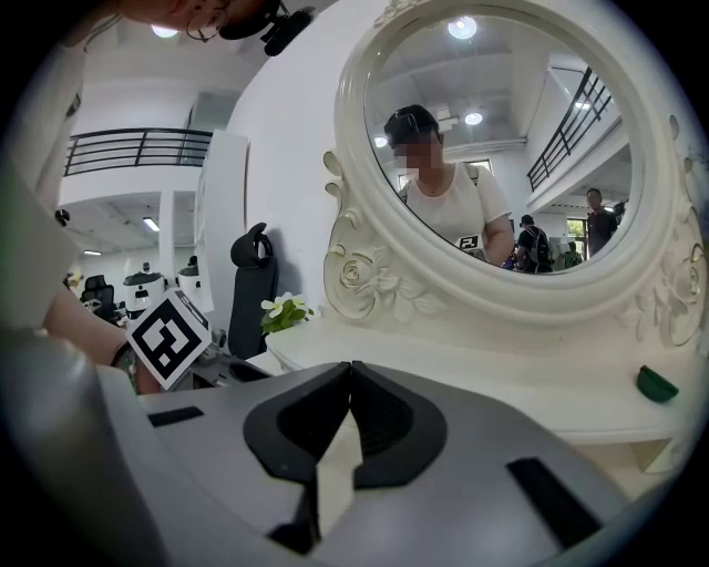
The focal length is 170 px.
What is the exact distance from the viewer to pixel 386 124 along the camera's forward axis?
222 mm

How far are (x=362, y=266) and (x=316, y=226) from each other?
296mm

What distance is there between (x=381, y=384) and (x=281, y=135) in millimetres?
934

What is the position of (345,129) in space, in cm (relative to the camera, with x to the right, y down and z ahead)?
(-1.8, -26.5, 23.6)

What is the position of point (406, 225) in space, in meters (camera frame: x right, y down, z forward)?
(0.065, -0.069, 0.204)

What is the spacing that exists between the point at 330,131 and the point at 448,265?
1.688 ft

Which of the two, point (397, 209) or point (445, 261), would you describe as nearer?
point (445, 261)

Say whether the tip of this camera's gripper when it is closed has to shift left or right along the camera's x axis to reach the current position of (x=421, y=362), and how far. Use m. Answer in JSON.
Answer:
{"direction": "right", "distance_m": 0.088}

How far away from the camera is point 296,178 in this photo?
523 mm

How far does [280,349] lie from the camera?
0.22m

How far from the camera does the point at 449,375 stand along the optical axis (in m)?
0.15

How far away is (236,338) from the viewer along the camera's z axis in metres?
0.64

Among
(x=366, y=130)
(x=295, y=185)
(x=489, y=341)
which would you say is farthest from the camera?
(x=295, y=185)

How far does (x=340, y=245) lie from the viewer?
11.51 inches

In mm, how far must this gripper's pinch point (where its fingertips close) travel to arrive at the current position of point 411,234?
164

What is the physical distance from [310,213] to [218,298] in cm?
80.0

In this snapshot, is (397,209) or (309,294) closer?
(397,209)

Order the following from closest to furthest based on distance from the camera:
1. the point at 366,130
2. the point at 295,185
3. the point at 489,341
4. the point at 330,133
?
the point at 489,341
the point at 366,130
the point at 330,133
the point at 295,185

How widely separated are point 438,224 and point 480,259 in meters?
0.07

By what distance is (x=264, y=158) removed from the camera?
0.72 m

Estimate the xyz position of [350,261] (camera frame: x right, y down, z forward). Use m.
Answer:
(-0.008, -0.028, 0.265)

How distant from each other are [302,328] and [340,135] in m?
0.36

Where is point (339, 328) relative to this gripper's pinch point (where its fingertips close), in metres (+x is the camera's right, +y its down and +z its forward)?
(-0.022, 0.037, 0.194)

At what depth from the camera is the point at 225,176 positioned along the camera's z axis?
2.634 ft

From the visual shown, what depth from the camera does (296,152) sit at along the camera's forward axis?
513 mm

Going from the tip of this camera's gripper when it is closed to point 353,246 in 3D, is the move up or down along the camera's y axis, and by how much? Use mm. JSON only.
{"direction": "up", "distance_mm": 108}

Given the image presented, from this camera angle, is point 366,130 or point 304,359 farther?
point 366,130
